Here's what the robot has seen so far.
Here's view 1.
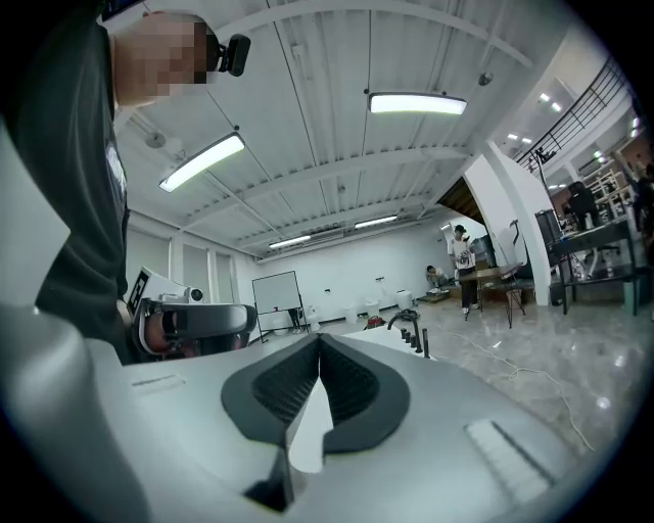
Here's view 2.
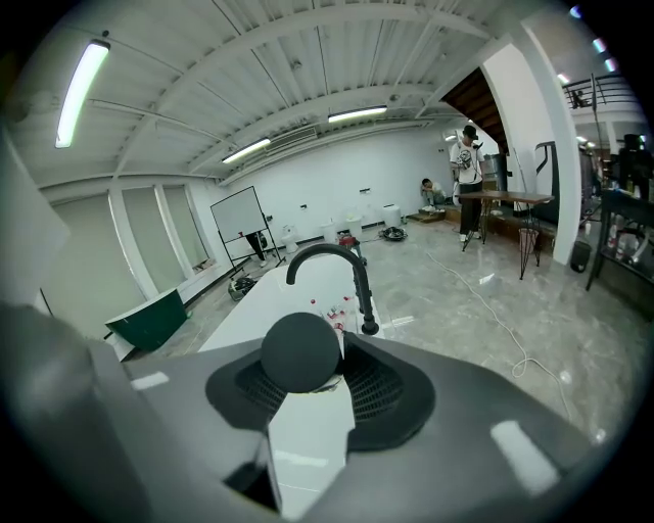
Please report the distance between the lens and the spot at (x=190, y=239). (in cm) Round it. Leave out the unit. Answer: 305
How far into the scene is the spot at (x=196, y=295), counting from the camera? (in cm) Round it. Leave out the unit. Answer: 279
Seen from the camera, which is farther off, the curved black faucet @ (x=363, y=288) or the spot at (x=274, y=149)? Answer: spot at (x=274, y=149)
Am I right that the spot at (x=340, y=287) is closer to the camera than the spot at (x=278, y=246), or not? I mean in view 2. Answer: yes
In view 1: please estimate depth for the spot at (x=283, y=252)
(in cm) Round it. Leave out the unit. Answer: 522
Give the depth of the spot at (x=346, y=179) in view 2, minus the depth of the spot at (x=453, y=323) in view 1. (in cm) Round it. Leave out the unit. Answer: 185
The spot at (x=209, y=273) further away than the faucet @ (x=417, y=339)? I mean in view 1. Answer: yes
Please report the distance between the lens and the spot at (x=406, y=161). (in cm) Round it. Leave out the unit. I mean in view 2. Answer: 364
